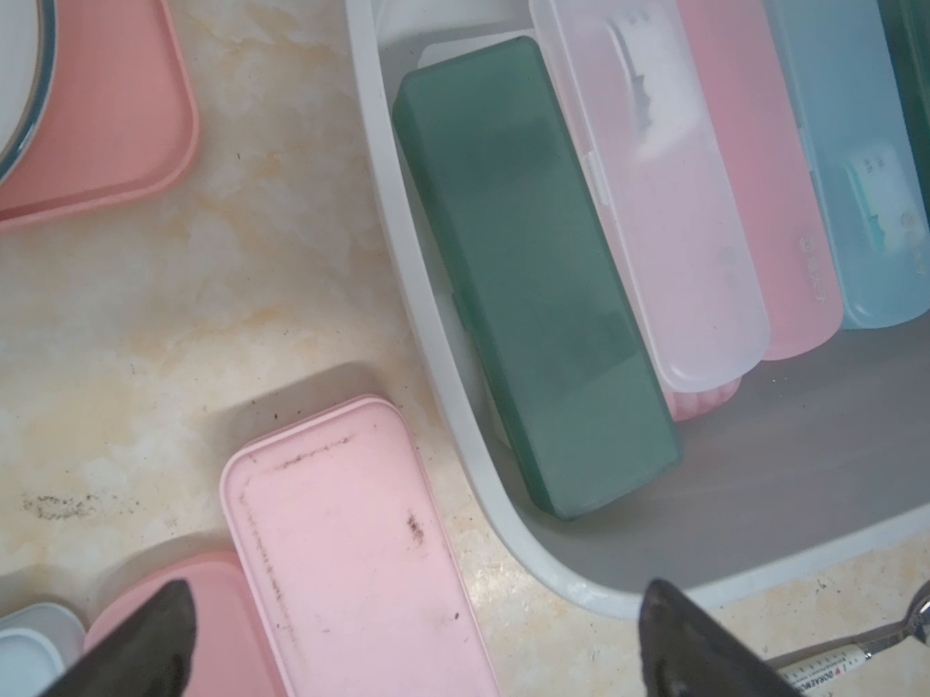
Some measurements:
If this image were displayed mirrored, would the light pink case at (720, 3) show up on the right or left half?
left
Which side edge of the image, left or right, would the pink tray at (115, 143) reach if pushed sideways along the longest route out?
right
